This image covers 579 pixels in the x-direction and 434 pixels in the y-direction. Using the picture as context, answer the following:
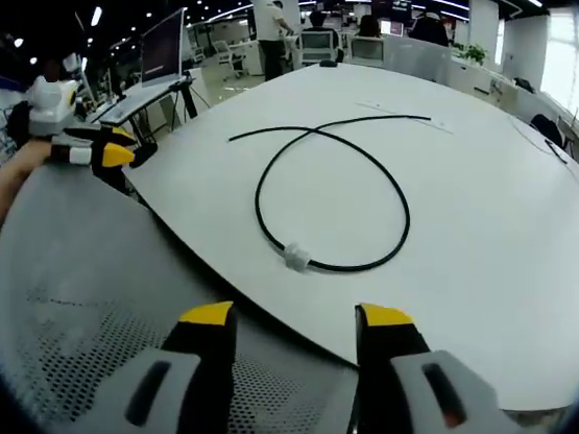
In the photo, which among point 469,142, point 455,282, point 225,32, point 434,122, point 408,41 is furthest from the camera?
point 225,32

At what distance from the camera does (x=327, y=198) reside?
0.33 meters

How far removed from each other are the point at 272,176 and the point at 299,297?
21.4 cm

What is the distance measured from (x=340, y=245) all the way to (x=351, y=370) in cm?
15.3

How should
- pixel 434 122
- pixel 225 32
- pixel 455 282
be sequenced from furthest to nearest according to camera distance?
pixel 225 32 > pixel 434 122 > pixel 455 282

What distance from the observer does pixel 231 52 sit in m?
3.74

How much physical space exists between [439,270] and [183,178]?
1.531ft

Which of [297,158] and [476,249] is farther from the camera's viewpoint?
[297,158]

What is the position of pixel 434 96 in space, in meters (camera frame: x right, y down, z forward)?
(0.537, -0.450, 0.601)

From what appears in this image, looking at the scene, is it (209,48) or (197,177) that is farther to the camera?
(209,48)

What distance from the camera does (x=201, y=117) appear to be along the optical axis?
0.61 metres

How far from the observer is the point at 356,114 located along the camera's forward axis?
1.649 feet

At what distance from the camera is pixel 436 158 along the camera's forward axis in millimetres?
366

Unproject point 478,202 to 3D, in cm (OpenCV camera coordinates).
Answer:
(33.0, -2.2, 28.1)

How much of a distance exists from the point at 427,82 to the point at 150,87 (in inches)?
45.42

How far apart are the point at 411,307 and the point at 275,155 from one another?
1.109 feet

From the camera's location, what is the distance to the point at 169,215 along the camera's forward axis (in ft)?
1.13

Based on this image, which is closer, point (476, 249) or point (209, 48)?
point (476, 249)

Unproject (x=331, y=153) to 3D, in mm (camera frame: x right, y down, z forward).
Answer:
(78, -119, 399)

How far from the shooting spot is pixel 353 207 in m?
0.31

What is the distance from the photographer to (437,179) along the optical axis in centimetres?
32.7

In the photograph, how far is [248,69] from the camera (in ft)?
13.00

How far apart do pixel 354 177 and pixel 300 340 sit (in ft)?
0.85
